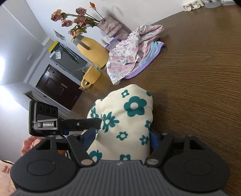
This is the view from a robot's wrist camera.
1. Now determine: the dark door located at (60, 86) or pixel (105, 26), which is farther from the camera?
[A] pixel (105, 26)
[B] the dark door located at (60, 86)
B
2. camera to pixel (47, 21) distance pls
[A] 60 inches
[B] 28 inches
[C] 19 inches
[D] 41 inches
A
3. What's the distance to pixel (46, 29) from the camera position?
[A] 20 inches
[B] 40 inches
[C] 82 inches
C
4. As seen in the photo, which lies farther from the camera: pixel (108, 104) or pixel (120, 120)?
[A] pixel (108, 104)
[B] pixel (120, 120)
A
5. Which one's nearer, pixel (41, 87) or pixel (91, 149)?
[A] pixel (41, 87)
[B] pixel (91, 149)
B
6. Next, the distance between pixel (105, 26) and pixel (46, 29).
[A] 238 inches
[B] 112 inches
B
7. How far apart are pixel (47, 21) and the dark door located at (60, 86) in real space, point to point?
[A] 983 inches
[B] 478 inches
[C] 113 inches
[D] 232 inches
C
